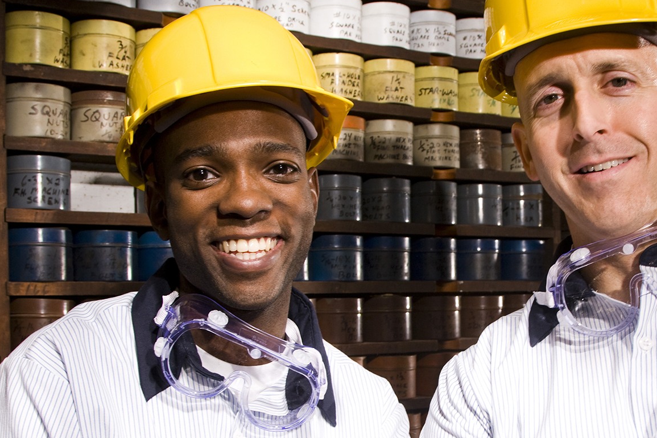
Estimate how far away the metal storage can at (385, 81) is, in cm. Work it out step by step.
Edge pixels: (362, 81), (414, 81)
Real span: about 22.2 cm
Span in pixels = 414 - 362 = 52 px
Focal length: about 830 px
Distance from the camera = focal length * real span / span in pixels = 830 * 22.2 / 52 = 354.3 cm
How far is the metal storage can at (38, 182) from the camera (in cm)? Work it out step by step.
Edge pixels: (7, 182), (70, 182)
Real span: about 22.1 cm
Span in pixels = 70 - 7 = 63 px
Distance from the camera = focal length * real span / span in pixels = 830 * 22.1 / 63 = 291.2 cm
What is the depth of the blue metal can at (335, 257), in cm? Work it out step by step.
Edge pixels: (308, 257), (362, 257)
Real span: about 22.5 cm
Span in pixels = 362 - 308 = 54 px
Distance from the camera = focal length * real span / span in pixels = 830 * 22.5 / 54 = 345.8 cm
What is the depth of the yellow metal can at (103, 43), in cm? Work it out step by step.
Edge pixels: (70, 46), (135, 46)
Real span: about 23.2 cm
Span in pixels = 135 - 70 = 65 px
Distance from the camera = focal length * real span / span in pixels = 830 * 23.2 / 65 = 296.2 cm
